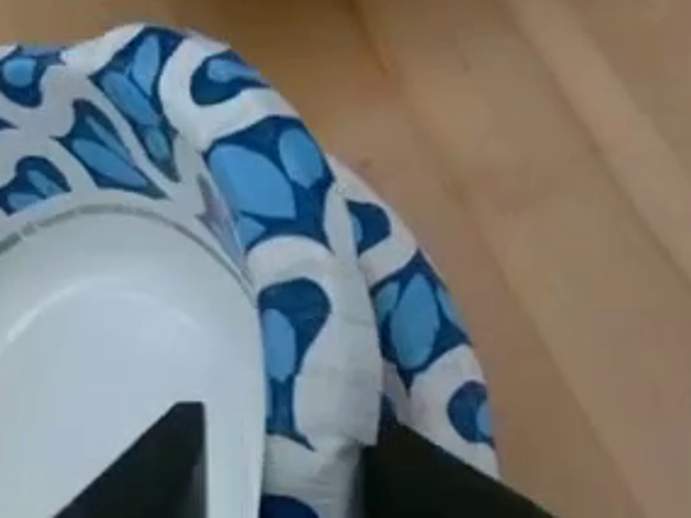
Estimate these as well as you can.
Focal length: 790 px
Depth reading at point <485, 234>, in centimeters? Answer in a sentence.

That's 20.0 centimetres.

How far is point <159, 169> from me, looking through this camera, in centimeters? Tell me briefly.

Approximately 16.7 centimetres.

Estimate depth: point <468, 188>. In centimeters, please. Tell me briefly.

Somewhere near 20.6 centimetres.

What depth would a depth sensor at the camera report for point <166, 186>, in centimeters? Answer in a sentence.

The depth is 17.0 centimetres.

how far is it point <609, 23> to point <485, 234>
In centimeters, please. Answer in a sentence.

I get 6.5 centimetres.

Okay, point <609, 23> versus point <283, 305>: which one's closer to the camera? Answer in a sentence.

Point <283, 305> sits closer.

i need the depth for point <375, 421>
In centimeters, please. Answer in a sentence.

Its depth is about 9.8 centimetres.

